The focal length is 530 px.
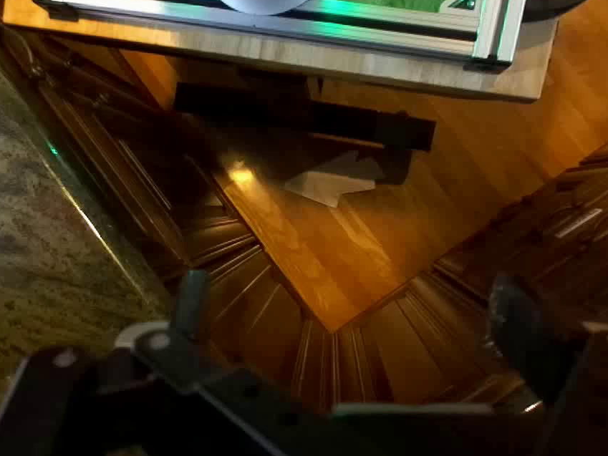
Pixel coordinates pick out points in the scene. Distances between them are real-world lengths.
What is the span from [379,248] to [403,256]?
6.7 cm

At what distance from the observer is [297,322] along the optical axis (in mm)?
1174

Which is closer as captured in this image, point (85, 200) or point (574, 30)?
point (85, 200)

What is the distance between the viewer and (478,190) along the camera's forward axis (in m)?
1.404

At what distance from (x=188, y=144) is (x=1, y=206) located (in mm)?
960

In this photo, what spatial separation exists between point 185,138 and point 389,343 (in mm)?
810

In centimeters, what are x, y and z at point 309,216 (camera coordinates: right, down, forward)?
(1.3, -3.1, 143.2)

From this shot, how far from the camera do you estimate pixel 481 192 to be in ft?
4.607

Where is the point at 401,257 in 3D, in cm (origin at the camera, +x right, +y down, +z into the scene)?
(25.4, 7.8, 142.3)

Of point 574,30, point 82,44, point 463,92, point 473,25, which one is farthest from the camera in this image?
point 574,30

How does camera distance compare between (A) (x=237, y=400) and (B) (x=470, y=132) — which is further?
(B) (x=470, y=132)

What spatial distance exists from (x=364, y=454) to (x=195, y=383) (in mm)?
34

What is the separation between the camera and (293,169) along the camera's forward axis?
4.672 ft

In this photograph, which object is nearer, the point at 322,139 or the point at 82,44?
the point at 82,44

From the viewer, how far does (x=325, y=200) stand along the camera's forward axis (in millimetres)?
1427

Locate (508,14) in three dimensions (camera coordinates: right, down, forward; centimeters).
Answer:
(19.3, -20.4, 53.1)

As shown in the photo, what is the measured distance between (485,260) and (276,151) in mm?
620

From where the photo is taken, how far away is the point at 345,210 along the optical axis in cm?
142.5

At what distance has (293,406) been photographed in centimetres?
8.8

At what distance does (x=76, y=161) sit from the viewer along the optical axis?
52.6 cm

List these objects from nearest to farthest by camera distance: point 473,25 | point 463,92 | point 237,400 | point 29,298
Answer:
point 237,400 → point 29,298 → point 473,25 → point 463,92

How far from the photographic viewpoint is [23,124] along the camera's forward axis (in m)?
0.488

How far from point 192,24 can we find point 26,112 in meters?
0.201
